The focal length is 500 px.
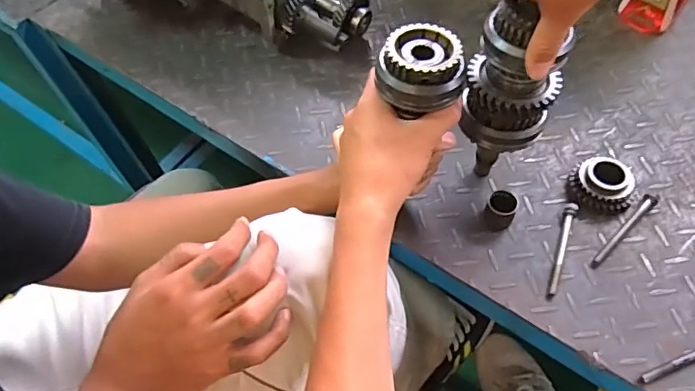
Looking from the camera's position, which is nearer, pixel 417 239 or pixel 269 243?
pixel 269 243

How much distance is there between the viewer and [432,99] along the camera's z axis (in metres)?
0.392

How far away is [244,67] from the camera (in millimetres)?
653

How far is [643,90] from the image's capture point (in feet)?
1.977

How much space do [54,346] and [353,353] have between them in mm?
447

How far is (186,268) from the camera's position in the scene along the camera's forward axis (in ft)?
1.175

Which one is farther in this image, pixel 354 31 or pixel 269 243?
pixel 354 31

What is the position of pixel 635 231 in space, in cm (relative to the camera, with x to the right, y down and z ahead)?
(28.2, 3.5, 49.3)

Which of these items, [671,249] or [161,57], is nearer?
[671,249]

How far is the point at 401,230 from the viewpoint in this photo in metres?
0.510

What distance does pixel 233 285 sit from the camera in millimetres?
345

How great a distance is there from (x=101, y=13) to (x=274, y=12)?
0.291 m

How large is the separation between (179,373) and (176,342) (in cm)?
2.2

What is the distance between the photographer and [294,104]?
24.18 inches

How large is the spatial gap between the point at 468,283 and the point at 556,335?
8.7cm

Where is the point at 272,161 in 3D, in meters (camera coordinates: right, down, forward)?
(-0.084, -0.038, 0.568)

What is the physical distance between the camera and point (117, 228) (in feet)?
1.649

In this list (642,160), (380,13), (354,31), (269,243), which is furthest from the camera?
(380,13)

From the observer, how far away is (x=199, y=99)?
0.625 m

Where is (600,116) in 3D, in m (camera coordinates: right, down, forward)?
(0.292, -0.091, 0.580)

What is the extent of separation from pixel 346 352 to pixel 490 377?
0.576 metres

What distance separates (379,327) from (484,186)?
253mm

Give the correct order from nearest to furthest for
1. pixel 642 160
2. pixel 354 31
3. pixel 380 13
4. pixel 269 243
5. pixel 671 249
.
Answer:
pixel 269 243
pixel 671 249
pixel 642 160
pixel 354 31
pixel 380 13
